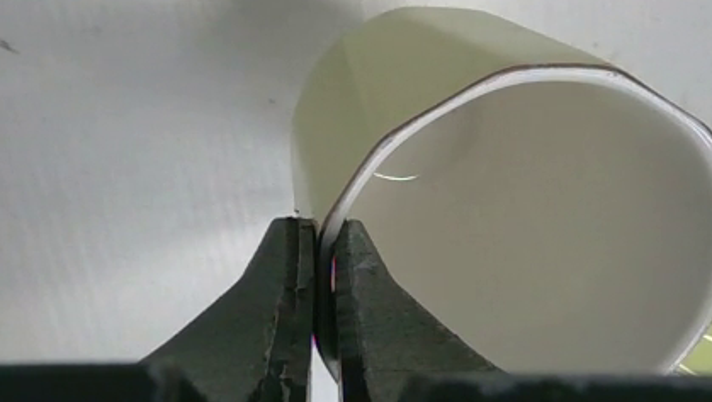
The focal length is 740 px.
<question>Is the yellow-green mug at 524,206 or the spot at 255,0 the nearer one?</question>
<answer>The yellow-green mug at 524,206</answer>
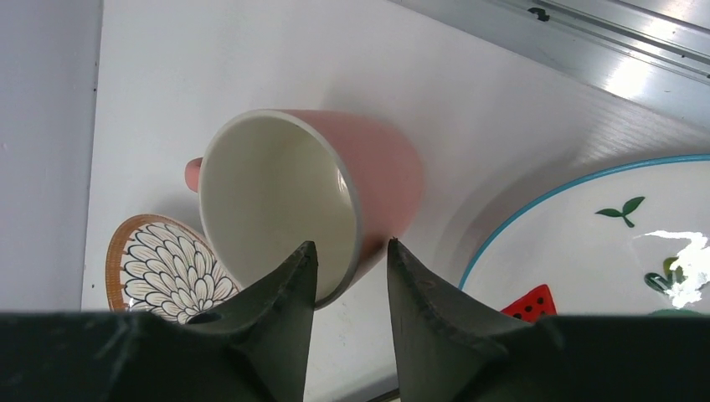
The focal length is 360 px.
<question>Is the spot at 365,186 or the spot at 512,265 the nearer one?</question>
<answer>The spot at 365,186</answer>
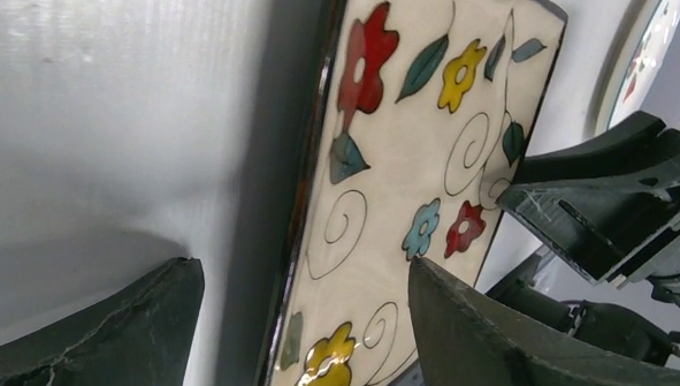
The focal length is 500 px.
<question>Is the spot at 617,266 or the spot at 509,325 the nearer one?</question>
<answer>The spot at 509,325</answer>
